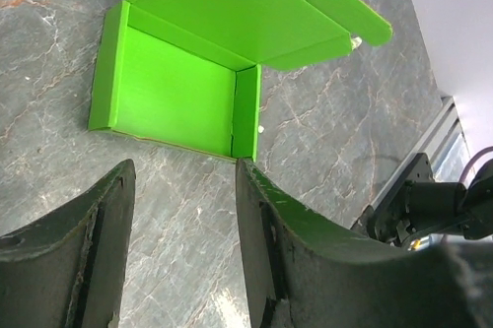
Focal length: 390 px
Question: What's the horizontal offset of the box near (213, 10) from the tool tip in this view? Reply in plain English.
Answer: Roughly 18 mm right for the box.

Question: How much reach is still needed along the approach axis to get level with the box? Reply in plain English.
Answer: Looks like 121 mm.

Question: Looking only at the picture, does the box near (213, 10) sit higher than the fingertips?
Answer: Yes.

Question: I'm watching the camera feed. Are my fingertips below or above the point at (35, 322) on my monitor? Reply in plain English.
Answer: The fingertips appear above the point at (35, 322) in the shot.

